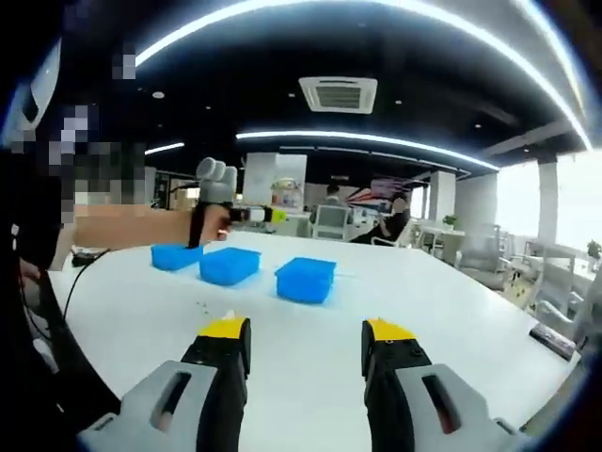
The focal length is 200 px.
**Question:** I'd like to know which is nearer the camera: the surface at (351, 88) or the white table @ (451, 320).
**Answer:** The white table @ (451, 320)

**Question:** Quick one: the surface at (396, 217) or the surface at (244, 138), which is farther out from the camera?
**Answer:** The surface at (244, 138)

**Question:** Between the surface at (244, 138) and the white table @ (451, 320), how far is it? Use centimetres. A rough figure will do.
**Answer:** About 470 centimeters

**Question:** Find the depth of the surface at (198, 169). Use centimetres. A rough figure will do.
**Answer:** About 28 centimeters

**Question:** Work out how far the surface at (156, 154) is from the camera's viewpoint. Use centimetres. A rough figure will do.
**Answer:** About 362 centimeters

